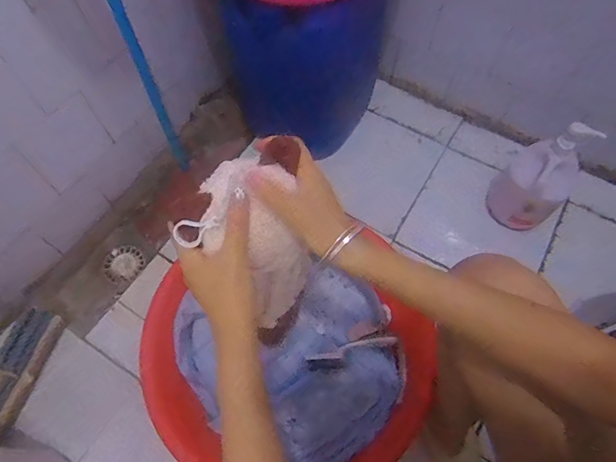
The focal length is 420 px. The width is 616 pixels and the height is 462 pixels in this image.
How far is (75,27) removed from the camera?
0.709m

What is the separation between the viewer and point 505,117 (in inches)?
43.49

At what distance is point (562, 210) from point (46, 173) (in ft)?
3.669

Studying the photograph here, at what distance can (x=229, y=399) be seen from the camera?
322 mm

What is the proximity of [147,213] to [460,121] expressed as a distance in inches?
32.96

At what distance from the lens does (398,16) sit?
3.339 ft

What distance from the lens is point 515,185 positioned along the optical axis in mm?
903

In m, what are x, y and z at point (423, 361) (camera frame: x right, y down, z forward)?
(0.204, 0.230, 0.746)

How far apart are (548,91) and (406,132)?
0.330 meters

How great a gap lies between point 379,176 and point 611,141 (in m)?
0.546

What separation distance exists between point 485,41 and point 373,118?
0.304 metres

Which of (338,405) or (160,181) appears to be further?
(160,181)

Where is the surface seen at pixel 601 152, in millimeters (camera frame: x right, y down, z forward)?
(734, -195, 1054)

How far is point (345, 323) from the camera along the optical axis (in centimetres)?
80.7

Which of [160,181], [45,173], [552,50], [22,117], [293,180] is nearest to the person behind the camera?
[293,180]

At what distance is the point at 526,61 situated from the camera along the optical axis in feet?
3.107

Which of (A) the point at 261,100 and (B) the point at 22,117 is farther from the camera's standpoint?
(A) the point at 261,100

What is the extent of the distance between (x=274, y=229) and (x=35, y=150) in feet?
1.992

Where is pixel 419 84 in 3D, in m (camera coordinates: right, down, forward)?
(0.305, -0.399, 1.145)

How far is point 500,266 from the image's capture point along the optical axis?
0.429 meters

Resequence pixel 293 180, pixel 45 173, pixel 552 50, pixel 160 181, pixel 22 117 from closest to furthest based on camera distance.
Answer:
pixel 293 180, pixel 22 117, pixel 45 173, pixel 552 50, pixel 160 181

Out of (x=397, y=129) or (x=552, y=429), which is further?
(x=397, y=129)

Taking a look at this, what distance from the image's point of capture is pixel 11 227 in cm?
78.9
